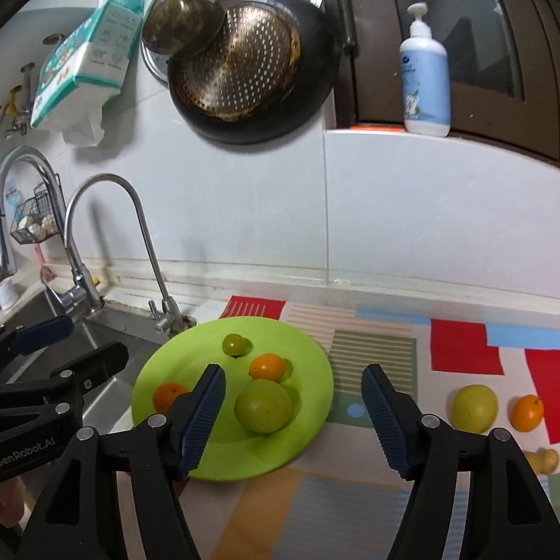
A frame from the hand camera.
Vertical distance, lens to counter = 23.2 centimeters
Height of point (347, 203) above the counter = 15.0 centimeters
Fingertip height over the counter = 12.9 centimeters
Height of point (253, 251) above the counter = 7.3 centimeters
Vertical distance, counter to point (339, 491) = 0.0 centimeters
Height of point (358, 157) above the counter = 20.9 centimeters
